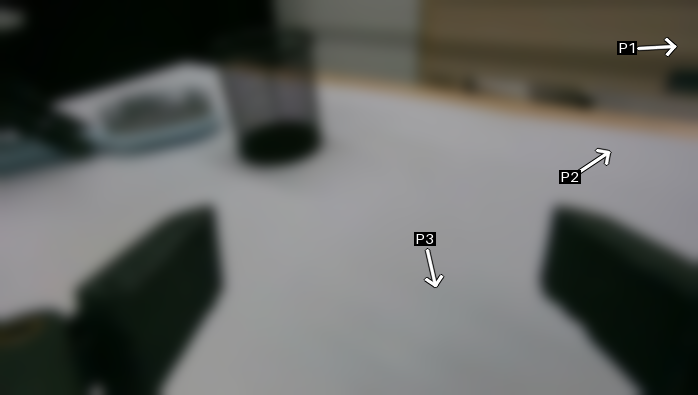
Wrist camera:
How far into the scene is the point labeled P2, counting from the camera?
Roughly 30.4 centimetres

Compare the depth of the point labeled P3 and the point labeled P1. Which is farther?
The point labeled P1

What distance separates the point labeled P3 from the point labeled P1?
Roughly 132.6 centimetres

